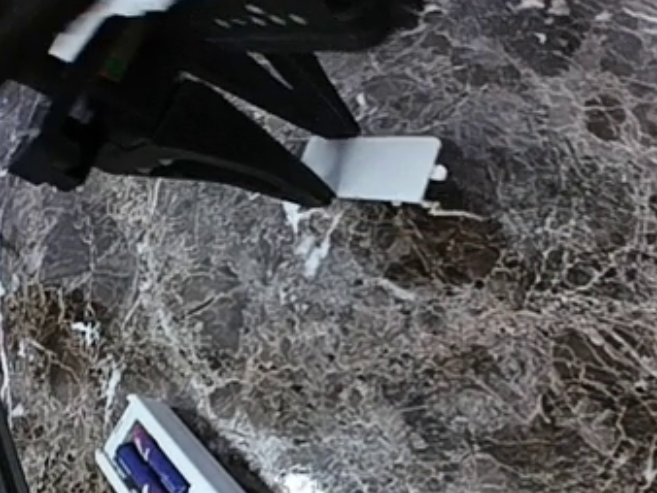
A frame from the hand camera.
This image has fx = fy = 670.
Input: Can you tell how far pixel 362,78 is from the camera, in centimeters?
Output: 28.7 centimeters
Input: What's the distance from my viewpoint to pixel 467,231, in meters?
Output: 0.222 meters
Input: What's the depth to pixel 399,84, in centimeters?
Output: 27.2 centimeters
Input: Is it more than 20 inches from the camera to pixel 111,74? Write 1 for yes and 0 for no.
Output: 0
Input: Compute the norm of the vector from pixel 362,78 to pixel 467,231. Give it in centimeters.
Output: 9.9 centimeters
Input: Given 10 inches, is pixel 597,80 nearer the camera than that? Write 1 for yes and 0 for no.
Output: 1
